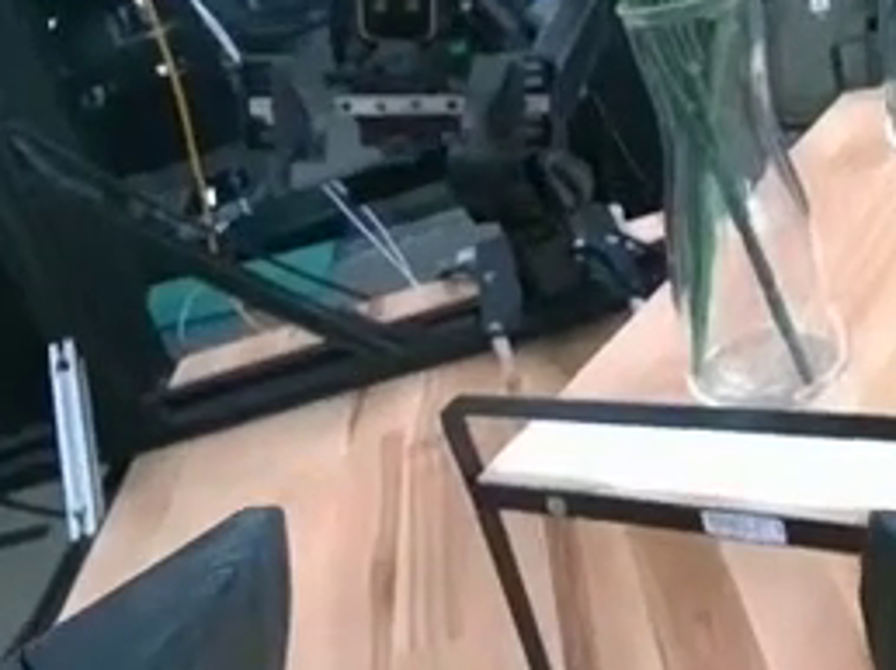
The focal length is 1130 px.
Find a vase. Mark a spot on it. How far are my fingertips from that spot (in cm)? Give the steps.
Where the fingertips would meet: pixel (596, 547), depth ≈ 10.9 cm
Vase: pixel (762, 328), depth ≈ 39.3 cm
Ahead = object depth - fingertip depth = 39.3 - 10.9 = 28.4 cm
Right of the fingertips ≈ 8.6 cm
Down from the fingertips ≈ -2.9 cm
Total distance = √(ahead² + right² + down²) = √(28.4² + 8.6² + (-2.9)²) = 29.8 cm
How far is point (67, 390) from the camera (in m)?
0.84
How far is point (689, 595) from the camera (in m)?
0.55
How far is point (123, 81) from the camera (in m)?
3.48
